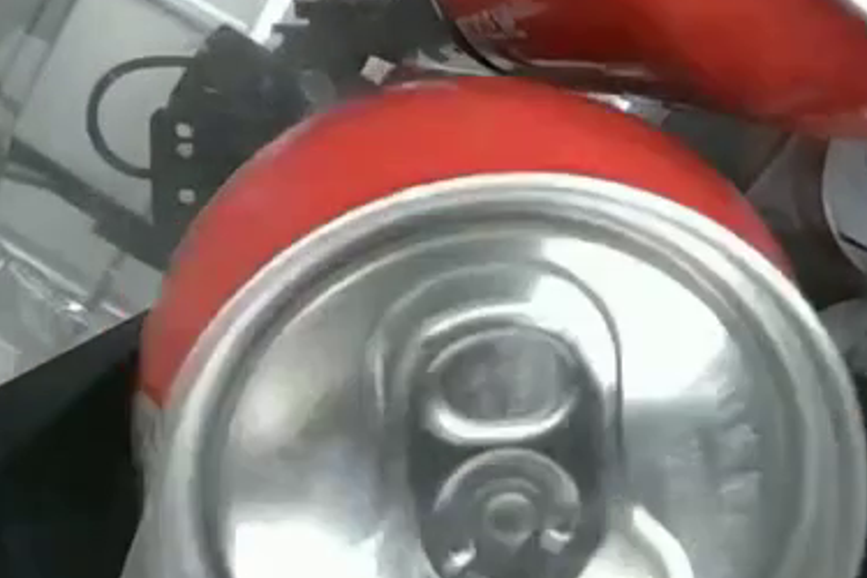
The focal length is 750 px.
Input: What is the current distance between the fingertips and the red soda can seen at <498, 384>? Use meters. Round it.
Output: 0.05
